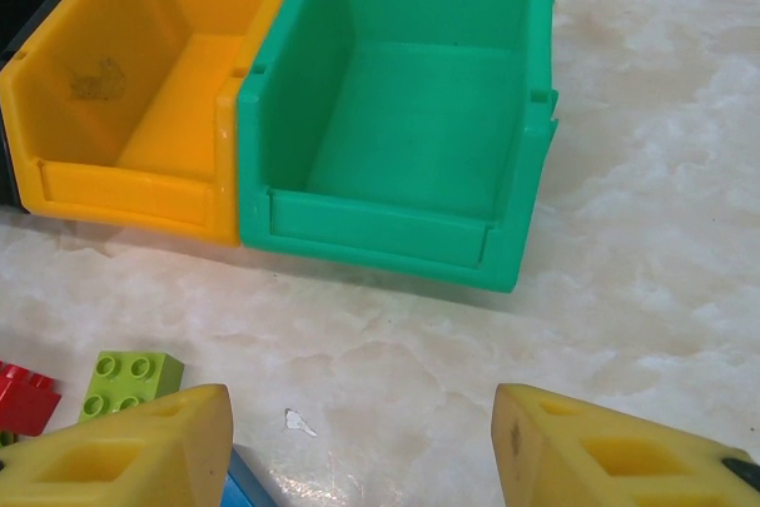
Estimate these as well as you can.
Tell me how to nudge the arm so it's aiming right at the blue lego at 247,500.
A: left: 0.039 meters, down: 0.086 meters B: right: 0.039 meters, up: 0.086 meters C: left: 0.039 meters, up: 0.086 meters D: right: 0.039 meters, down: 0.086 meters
A: left: 0.039 meters, down: 0.086 meters

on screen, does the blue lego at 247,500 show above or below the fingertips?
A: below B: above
A: below

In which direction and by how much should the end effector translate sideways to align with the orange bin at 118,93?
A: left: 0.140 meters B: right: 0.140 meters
A: left: 0.140 meters

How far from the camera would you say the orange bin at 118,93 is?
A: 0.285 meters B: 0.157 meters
A: 0.285 meters

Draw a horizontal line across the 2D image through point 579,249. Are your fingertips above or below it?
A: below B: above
A: below

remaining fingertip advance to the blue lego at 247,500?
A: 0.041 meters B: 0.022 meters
A: 0.041 meters

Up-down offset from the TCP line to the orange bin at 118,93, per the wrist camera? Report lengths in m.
up: 0.017 meters

